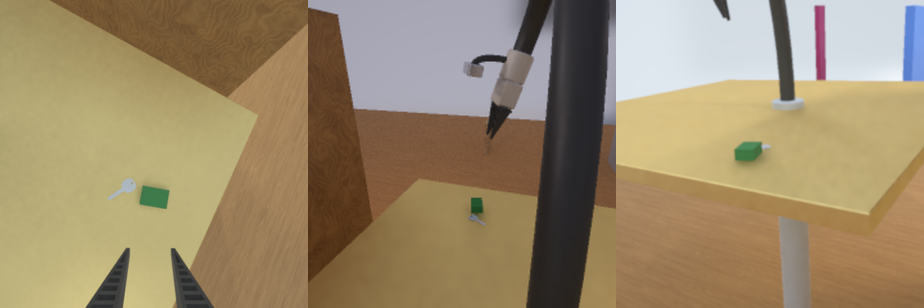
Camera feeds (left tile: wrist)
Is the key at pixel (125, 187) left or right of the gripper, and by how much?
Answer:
left by 47 millimetres
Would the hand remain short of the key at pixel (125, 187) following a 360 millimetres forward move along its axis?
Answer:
no
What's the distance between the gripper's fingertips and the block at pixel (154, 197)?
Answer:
roughly 203 millimetres
